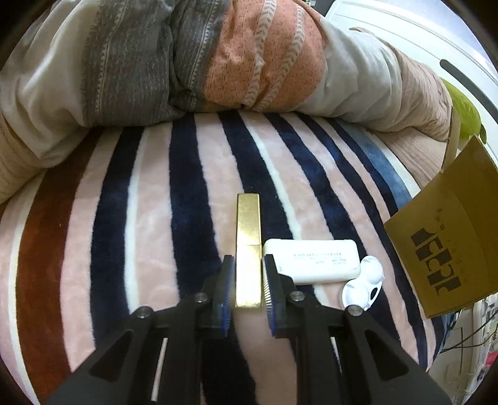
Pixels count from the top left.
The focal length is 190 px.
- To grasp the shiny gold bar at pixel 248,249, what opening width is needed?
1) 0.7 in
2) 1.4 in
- 1
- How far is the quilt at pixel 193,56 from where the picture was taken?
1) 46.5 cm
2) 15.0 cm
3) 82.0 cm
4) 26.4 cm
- 2
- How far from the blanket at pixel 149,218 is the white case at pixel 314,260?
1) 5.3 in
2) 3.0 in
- 1
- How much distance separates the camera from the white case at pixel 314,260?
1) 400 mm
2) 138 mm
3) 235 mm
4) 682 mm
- 2
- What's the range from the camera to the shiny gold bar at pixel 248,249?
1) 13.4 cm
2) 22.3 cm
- 1
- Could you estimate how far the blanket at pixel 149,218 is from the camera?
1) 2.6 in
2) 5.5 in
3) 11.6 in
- 2
